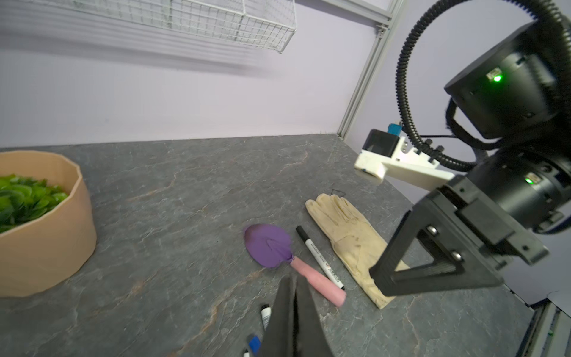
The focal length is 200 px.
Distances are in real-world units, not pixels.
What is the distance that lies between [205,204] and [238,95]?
12.74 inches

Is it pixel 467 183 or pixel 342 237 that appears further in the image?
pixel 342 237

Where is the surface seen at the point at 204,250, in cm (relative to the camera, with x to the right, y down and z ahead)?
(-14.5, 12.1, 34.5)

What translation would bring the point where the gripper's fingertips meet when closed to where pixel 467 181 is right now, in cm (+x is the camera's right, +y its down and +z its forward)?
(13.0, -4.7, 5.1)

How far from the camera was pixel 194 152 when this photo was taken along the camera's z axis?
530 millimetres

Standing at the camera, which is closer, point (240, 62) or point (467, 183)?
point (467, 183)

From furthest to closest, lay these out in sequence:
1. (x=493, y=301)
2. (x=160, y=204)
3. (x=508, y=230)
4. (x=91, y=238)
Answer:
(x=493, y=301)
(x=160, y=204)
(x=91, y=238)
(x=508, y=230)

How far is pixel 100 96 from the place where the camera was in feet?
1.44

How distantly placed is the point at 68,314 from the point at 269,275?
256mm

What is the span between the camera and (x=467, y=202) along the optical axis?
0.14m

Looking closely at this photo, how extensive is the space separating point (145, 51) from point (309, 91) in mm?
468

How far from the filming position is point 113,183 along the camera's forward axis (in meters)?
0.40

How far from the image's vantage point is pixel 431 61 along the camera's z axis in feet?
1.96

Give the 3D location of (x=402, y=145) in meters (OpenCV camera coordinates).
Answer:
(0.115, -0.028, 0.204)

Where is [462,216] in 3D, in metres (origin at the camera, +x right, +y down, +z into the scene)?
(0.124, 0.027, 0.144)

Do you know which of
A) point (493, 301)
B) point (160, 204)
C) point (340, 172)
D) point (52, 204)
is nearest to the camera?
point (52, 204)

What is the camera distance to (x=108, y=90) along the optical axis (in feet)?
1.45

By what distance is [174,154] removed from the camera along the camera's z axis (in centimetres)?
50.2

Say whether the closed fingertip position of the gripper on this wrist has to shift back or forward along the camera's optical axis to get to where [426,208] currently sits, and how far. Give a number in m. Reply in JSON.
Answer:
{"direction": "forward", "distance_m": 0.062}

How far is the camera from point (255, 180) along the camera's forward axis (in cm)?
51.2

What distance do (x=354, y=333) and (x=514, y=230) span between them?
269mm

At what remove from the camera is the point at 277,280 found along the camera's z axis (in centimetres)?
34.1

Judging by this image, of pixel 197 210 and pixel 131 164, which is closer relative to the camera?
pixel 197 210

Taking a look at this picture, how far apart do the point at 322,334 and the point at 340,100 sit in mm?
826

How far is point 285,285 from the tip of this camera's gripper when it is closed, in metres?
0.01

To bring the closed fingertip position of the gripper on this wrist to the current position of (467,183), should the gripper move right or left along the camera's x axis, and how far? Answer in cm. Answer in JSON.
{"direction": "right", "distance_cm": 13.0}

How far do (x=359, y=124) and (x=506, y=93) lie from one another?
714 millimetres
